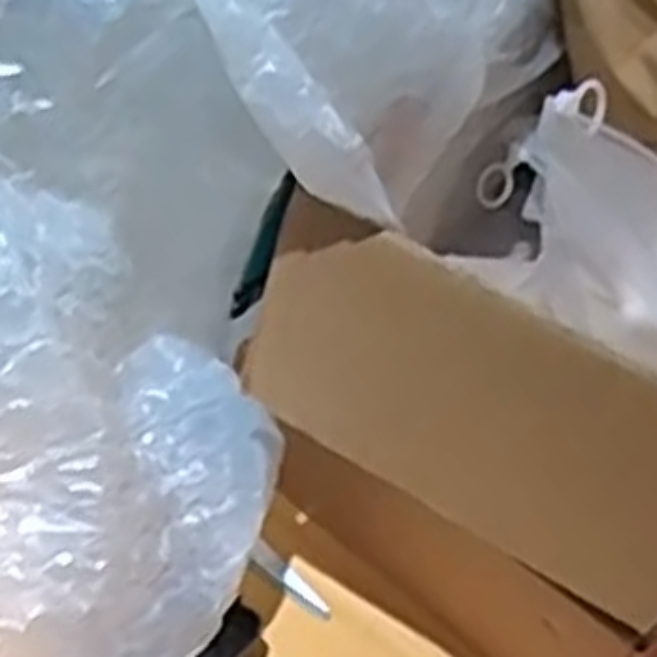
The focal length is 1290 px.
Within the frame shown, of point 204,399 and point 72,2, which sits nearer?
point 72,2

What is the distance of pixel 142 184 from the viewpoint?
0.588 metres

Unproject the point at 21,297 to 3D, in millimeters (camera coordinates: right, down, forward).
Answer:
(-122, -12, 512)

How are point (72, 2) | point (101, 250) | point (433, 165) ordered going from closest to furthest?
point (72, 2) → point (101, 250) → point (433, 165)

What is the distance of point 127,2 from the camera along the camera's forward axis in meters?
0.495

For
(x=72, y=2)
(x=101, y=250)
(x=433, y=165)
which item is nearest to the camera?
(x=72, y=2)

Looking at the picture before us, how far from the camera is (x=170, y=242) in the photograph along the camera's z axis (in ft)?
2.004

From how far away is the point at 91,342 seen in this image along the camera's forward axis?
1.807 ft

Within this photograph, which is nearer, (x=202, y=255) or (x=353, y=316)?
(x=353, y=316)

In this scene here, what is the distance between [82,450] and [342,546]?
216 mm

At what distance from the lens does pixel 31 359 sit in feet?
1.684

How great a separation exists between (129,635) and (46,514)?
64 millimetres

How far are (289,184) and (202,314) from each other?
120 millimetres

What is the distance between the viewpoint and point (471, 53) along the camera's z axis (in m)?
0.593

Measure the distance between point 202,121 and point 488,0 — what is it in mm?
158

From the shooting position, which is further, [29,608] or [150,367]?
[150,367]

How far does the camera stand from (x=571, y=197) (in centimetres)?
54.9

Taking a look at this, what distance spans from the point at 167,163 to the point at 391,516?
0.224 m

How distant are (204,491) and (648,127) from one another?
28.3 cm

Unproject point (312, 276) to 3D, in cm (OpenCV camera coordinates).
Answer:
(-0.7, -2.1, 54.5)

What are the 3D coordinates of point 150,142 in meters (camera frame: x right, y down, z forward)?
(-0.080, -0.083, 0.582)

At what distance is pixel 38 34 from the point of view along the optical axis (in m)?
0.508

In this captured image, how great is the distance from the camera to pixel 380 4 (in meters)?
0.538
